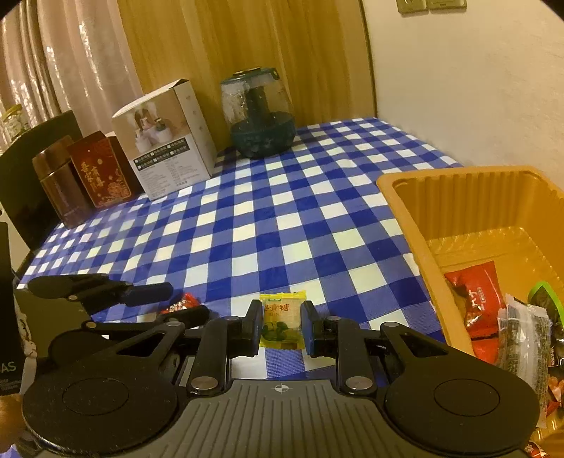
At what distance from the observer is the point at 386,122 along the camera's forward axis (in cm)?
53.2

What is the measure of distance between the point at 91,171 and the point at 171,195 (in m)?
0.20

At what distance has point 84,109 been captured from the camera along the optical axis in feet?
3.41

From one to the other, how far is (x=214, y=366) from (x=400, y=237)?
0.773 feet

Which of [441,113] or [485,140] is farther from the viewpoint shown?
[441,113]

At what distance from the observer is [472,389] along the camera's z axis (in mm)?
45

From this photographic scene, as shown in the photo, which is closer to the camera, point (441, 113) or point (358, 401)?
point (358, 401)

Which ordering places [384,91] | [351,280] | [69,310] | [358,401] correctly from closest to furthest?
[358,401] → [69,310] → [351,280] → [384,91]

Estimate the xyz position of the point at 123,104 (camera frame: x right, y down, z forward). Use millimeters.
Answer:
(-848, -754, 1096)

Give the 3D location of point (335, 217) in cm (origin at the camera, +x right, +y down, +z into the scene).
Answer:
(6.2, -3.0, 29.6)

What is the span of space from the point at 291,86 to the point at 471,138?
37.6 centimetres

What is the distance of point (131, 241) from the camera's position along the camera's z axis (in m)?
0.36

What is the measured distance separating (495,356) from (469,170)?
0.573 feet

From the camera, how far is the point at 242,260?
10.86 inches

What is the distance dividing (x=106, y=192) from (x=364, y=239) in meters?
0.50

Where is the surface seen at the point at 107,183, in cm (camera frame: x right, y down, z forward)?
(-35.6, -12.4, 44.7)

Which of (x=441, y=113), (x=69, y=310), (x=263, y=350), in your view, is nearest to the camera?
(x=69, y=310)

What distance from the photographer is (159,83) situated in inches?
17.18

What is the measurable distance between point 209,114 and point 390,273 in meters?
0.48

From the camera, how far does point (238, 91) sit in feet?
1.26

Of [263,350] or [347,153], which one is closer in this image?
[263,350]

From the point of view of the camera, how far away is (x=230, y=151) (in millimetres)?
540

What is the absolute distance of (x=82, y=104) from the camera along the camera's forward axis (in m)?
1.02
